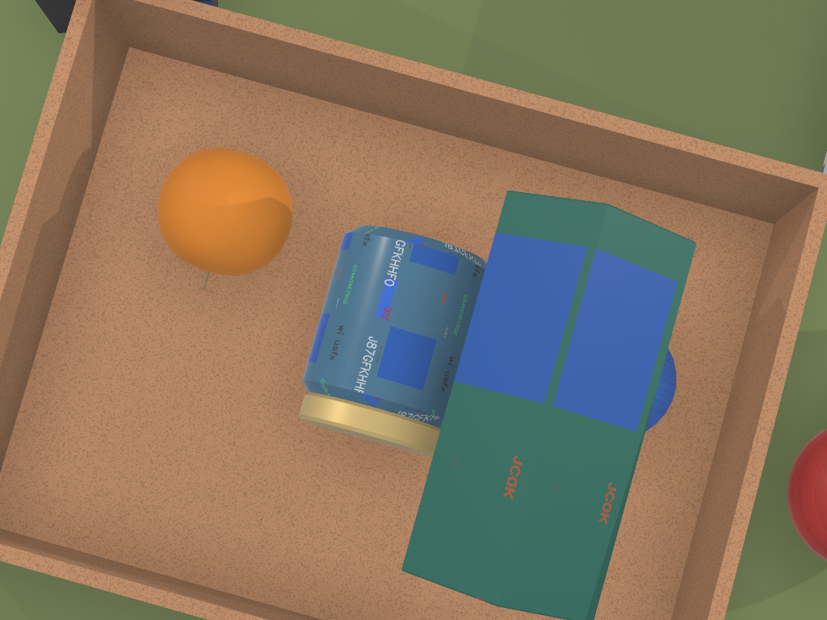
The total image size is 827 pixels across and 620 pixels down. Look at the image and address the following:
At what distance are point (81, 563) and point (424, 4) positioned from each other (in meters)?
0.377

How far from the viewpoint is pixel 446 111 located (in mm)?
1012

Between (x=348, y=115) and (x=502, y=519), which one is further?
(x=348, y=115)

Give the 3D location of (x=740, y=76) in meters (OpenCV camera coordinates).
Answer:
(0.189, -0.135, 1.076)

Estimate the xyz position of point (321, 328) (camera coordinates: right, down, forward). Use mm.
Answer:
(-49, 10, 995)

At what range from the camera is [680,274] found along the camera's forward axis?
954mm

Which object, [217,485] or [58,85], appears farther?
[217,485]

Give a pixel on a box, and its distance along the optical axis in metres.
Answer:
(549, 405), 0.905 metres

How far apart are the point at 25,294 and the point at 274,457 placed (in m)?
0.168

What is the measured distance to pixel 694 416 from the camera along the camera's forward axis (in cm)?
105.1

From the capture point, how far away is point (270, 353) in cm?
105.4

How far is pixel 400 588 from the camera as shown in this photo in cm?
103.9

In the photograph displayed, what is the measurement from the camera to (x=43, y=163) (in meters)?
0.949

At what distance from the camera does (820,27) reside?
1.079 m

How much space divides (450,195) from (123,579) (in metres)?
0.295

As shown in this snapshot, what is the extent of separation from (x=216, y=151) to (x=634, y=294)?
243mm

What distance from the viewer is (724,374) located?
1.054 meters

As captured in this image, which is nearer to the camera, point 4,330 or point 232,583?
point 4,330
